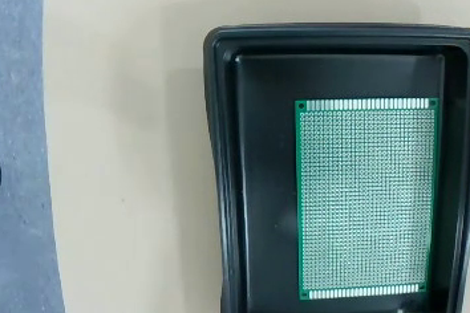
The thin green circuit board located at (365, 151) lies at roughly 25.7 centimeters from the camera.
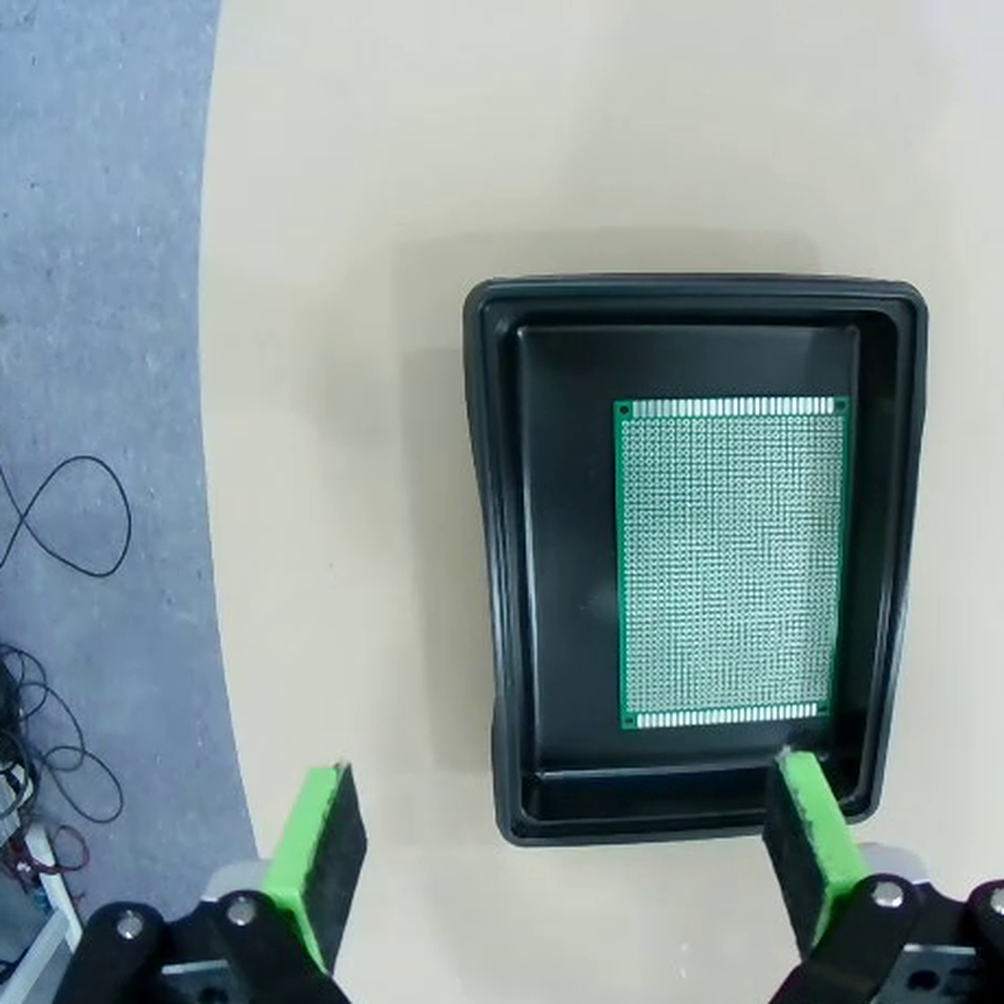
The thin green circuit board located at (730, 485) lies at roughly 25.7 centimeters from the camera.
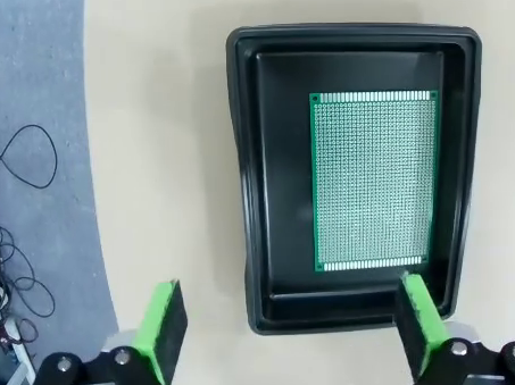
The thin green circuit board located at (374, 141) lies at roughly 24.5 centimeters from the camera.
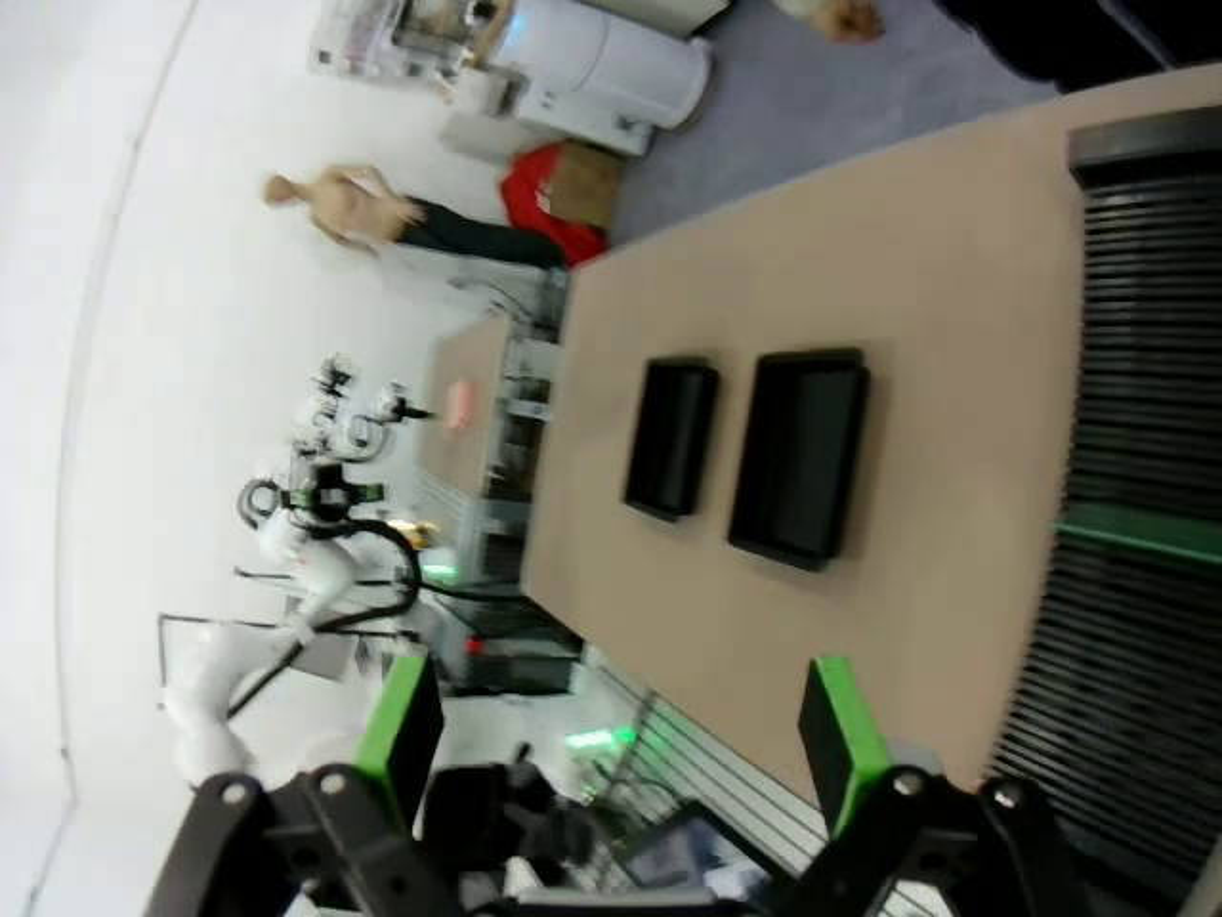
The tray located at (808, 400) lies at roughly 62.2 centimeters from the camera.
